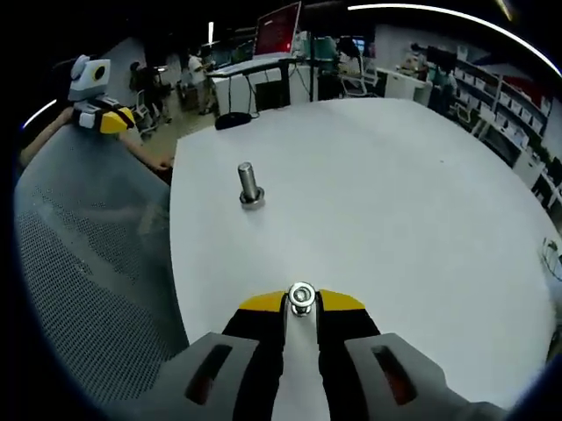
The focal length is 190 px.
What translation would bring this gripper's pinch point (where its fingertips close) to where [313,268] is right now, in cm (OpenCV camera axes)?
(1.1, 1.2, 8.0)

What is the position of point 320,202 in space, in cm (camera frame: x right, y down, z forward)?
(4.1, -1.3, 27.6)

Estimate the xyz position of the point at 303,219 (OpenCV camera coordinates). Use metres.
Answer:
(0.014, 0.012, 0.256)

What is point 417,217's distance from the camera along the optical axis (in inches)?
9.77

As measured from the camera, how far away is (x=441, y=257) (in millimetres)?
198

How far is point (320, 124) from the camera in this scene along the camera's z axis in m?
0.470

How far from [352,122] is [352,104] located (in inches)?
8.25

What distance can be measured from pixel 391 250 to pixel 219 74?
2.238 ft

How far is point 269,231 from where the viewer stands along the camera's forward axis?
244 millimetres

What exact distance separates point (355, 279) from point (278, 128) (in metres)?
0.413

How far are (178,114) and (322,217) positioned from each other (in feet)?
17.525

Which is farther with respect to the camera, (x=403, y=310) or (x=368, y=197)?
(x=368, y=197)

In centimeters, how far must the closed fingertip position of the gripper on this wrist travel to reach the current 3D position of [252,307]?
5.4

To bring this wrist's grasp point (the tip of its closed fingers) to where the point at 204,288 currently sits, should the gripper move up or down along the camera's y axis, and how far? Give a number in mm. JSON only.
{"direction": "down", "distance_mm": 38}

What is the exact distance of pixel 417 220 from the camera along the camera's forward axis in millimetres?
244

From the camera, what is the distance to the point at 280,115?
0.534 metres

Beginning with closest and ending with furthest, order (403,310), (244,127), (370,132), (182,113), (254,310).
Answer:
(254,310) < (403,310) < (370,132) < (244,127) < (182,113)

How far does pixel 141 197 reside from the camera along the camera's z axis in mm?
247

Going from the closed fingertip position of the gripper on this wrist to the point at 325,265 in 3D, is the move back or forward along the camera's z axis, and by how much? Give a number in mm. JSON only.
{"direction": "forward", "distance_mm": 82}

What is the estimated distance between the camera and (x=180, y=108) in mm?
3734

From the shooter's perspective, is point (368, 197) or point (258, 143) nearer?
point (368, 197)

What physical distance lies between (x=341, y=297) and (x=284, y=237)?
0.149 m

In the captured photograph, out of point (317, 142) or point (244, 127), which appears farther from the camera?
point (244, 127)

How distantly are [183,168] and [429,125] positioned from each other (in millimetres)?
842

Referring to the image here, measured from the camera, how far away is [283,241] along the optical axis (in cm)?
23.4

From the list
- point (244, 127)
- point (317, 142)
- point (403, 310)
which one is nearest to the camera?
point (403, 310)

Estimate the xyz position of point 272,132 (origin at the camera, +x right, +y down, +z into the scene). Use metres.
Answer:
(-0.053, -0.199, 0.445)
